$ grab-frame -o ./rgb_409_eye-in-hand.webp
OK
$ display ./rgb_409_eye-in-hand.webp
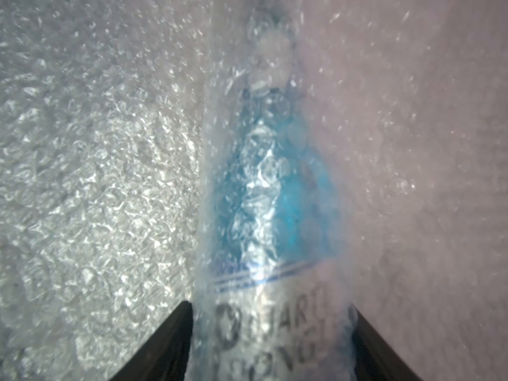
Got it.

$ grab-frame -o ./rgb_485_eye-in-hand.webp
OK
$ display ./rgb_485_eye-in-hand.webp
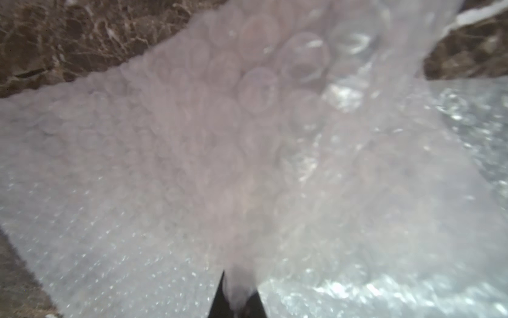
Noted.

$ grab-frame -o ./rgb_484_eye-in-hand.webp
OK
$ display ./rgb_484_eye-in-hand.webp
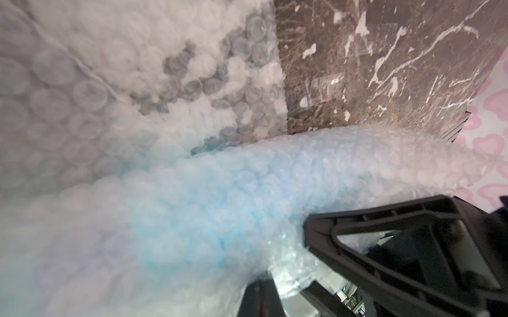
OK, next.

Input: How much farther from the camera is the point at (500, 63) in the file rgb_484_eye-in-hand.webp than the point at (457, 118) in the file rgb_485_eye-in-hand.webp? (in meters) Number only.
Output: 0.303
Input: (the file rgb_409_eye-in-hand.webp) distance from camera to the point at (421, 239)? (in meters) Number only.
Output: 0.130
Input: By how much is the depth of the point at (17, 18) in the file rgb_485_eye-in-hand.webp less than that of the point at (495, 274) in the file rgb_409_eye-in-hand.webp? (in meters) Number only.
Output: 0.043
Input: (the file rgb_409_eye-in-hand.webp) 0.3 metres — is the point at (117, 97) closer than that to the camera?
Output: Yes.
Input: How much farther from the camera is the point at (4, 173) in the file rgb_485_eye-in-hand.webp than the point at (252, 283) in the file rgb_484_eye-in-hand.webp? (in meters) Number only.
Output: 0.025
